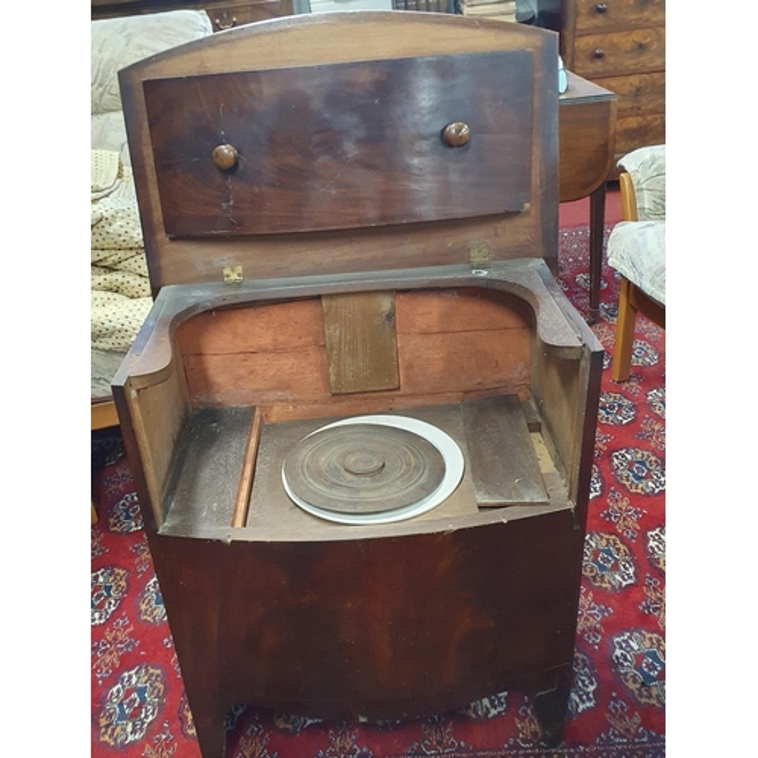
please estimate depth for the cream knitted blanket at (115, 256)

Roughly 2.315 m from the viewpoint.

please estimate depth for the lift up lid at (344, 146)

Roughly 1.637 m from the viewpoint.

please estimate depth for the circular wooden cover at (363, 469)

Roughly 1.664 m from the viewpoint.

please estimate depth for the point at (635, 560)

Roughly 2.071 m from the viewpoint.

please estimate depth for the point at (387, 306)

Roughly 1.749 m from the viewpoint.

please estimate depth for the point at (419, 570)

Roughly 1.460 m from the viewpoint.

